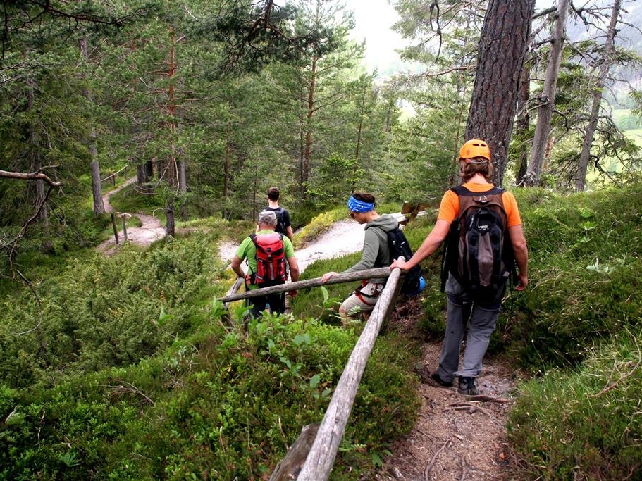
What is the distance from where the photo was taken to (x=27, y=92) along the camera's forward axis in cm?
1699

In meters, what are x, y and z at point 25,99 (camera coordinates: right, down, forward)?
(-11.93, -5.70, 16.24)

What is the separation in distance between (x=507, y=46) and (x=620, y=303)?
131 inches

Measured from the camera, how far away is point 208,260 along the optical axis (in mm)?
10586

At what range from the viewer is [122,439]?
398cm

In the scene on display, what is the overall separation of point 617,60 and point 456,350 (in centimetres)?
1430

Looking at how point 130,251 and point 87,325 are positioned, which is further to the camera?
point 130,251

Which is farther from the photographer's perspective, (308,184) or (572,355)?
(308,184)

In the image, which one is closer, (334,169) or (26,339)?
(26,339)

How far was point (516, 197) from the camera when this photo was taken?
754cm

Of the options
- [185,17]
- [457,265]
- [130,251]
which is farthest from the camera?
[130,251]

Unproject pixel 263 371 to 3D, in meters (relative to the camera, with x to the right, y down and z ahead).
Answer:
(-0.46, 1.06, 3.17)

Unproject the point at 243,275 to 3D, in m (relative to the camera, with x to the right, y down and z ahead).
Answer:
(-1.09, 0.50, 5.59)

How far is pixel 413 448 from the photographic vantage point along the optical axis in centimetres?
306

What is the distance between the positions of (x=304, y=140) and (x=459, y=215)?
21.5 meters

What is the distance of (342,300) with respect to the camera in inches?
258

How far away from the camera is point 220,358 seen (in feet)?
11.4

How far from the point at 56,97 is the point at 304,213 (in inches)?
485

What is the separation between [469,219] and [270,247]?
9.00 ft

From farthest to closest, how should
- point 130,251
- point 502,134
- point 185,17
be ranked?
point 130,251 → point 185,17 → point 502,134

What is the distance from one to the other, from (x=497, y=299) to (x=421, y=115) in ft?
58.5

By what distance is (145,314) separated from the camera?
675cm

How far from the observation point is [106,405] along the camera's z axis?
14.9 ft
